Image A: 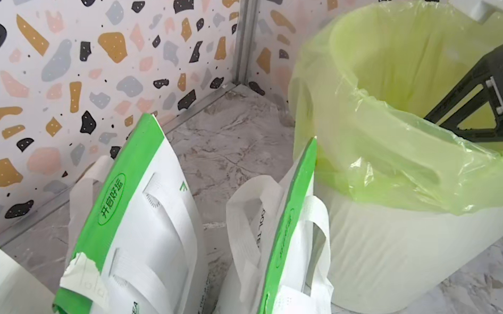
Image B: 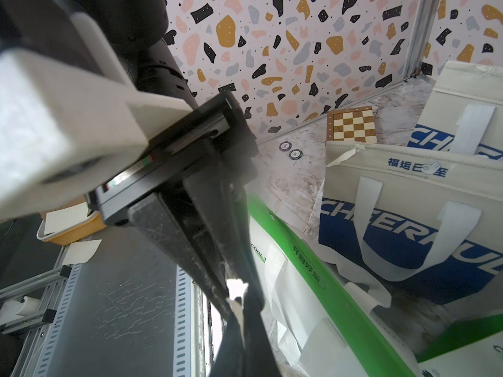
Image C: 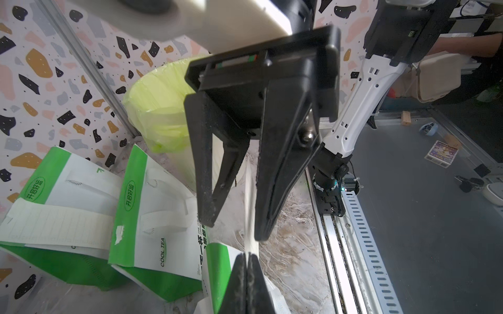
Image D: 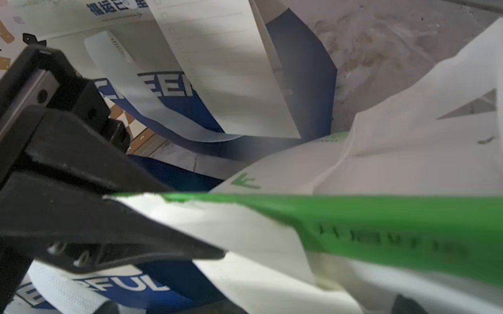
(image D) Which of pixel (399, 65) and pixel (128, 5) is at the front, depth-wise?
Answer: Pixel (128, 5)
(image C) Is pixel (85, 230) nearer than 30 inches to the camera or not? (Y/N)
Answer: Y
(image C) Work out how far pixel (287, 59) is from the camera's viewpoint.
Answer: Approximately 3.6 inches
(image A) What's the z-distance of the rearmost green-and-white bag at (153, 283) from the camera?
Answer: Approximately 12.1 inches
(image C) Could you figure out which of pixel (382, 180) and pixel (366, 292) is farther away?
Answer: Pixel (382, 180)
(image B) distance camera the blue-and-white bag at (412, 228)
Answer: Approximately 10.7 inches
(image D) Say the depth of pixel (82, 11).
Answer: Approximately 9.0 inches
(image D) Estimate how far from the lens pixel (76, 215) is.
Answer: Approximately 4.5 inches
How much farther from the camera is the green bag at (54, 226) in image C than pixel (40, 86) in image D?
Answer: 6.0 inches
